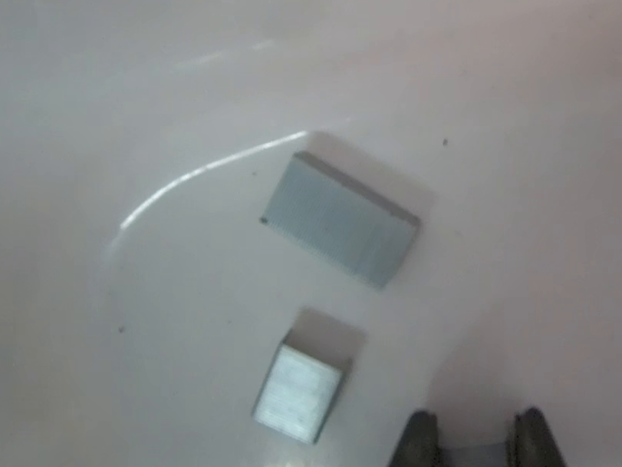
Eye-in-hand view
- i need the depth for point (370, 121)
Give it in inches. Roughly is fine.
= 4
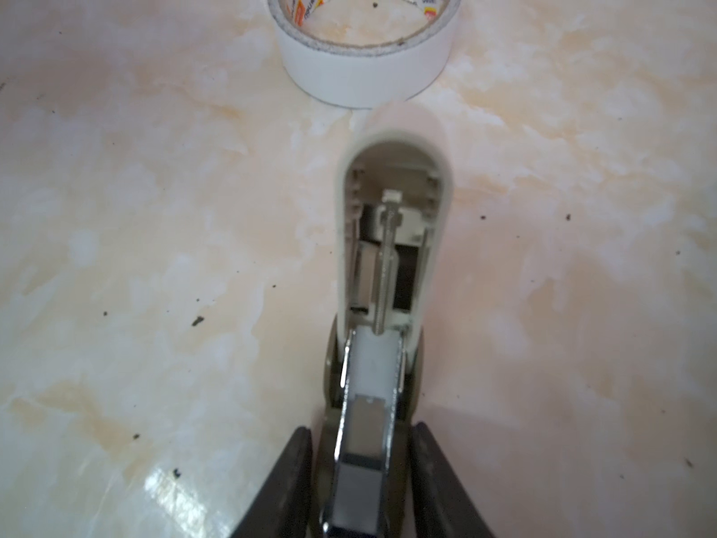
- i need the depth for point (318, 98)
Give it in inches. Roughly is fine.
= 6
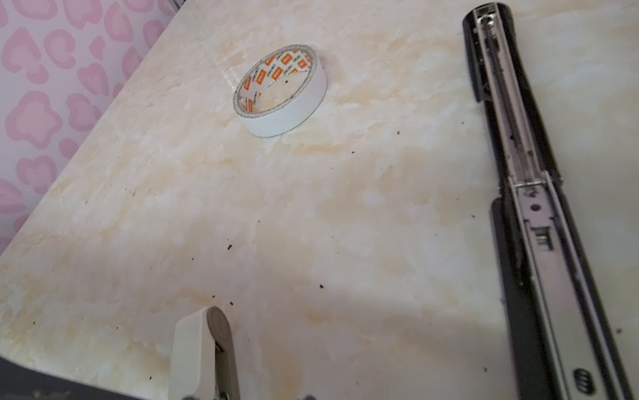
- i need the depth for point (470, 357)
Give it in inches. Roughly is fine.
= 7
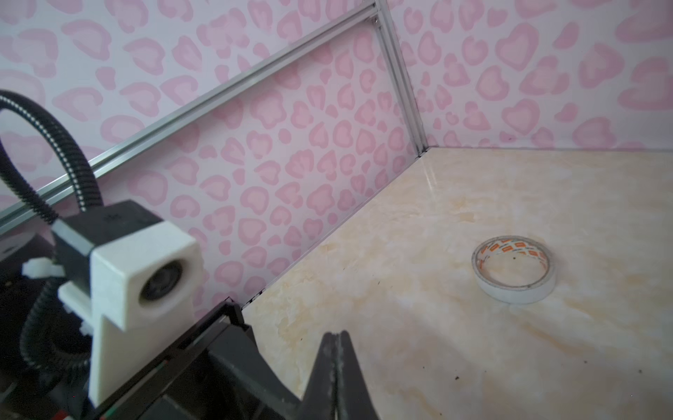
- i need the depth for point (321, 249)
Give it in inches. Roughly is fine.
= 23
